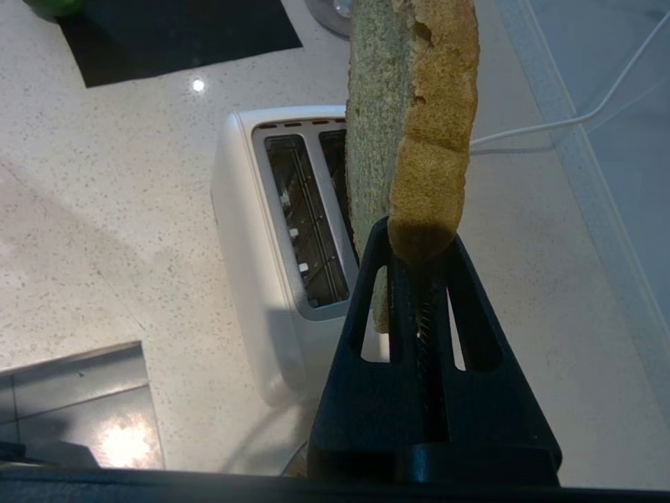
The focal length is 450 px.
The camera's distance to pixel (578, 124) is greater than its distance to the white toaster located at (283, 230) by 31.6 cm.
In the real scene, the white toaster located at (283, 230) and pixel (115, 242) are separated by 20.8 cm, point to point.
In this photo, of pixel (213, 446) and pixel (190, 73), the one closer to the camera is pixel (213, 446).
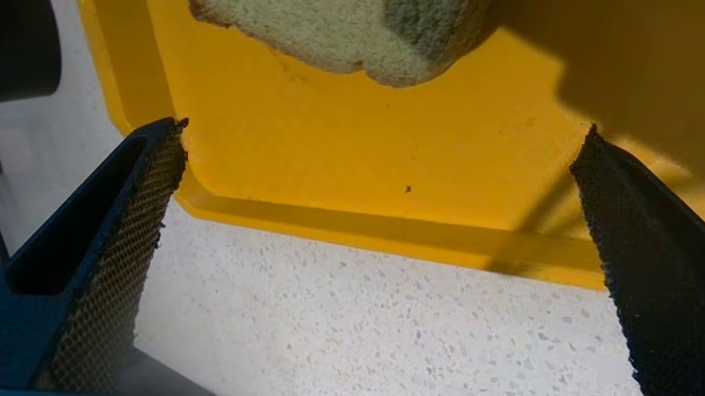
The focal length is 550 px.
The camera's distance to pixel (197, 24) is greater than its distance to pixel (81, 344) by 21.1 cm.
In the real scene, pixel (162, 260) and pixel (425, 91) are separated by 28.9 cm, point to point.
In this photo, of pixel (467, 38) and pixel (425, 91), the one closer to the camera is pixel (467, 38).
